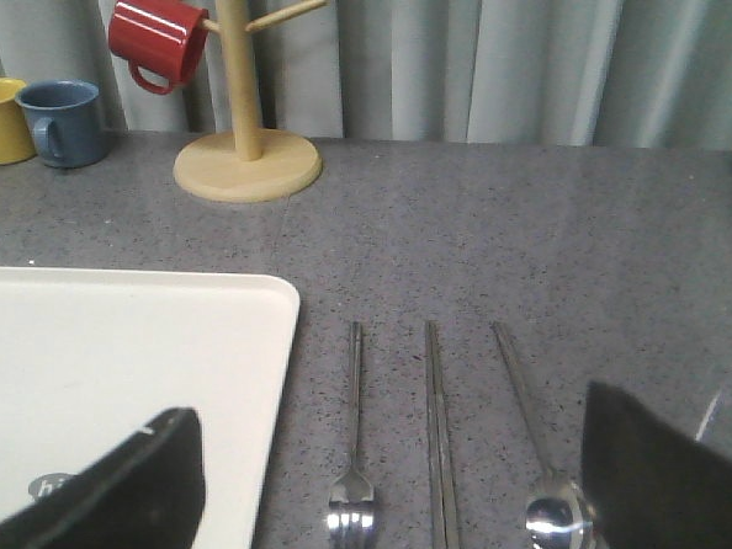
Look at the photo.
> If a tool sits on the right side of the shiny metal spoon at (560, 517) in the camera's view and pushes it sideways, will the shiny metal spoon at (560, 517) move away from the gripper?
no
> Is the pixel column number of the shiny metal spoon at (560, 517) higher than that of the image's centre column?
yes
